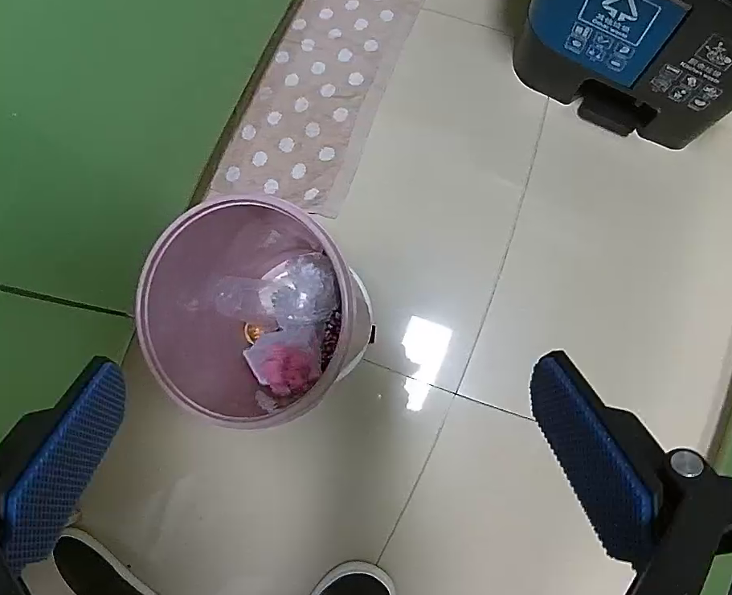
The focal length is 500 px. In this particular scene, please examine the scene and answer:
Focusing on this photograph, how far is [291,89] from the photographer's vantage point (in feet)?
2.48

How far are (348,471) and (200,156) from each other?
1.647ft

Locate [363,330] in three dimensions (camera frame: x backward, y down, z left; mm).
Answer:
(-563, 37, 2)

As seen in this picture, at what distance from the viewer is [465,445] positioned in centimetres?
68.1

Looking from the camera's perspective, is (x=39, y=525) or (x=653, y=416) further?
(x=653, y=416)

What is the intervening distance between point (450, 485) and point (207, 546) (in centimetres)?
38.0

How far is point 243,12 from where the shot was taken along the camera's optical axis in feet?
1.93

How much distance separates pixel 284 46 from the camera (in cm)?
76.8

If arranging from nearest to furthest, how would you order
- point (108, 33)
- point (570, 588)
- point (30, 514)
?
point (30, 514) < point (108, 33) < point (570, 588)

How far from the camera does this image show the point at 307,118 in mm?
750

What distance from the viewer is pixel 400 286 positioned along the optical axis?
71.3 cm

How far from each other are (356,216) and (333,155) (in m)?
0.11

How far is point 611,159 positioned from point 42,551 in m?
0.84

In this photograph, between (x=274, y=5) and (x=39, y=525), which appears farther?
(x=274, y=5)

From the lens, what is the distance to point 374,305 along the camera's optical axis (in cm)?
71.1

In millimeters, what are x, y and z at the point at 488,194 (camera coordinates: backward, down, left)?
(-724, -151, -187)

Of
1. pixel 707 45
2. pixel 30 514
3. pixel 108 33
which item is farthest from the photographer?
pixel 707 45

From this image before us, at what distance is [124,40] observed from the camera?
0.40 m

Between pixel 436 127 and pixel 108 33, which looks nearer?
pixel 108 33

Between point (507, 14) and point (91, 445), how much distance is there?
2.986 feet

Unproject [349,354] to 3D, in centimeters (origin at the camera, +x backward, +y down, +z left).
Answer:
(-45.6, 5.3, 1.5)

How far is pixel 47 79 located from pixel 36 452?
1.282ft

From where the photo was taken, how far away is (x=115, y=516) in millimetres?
687
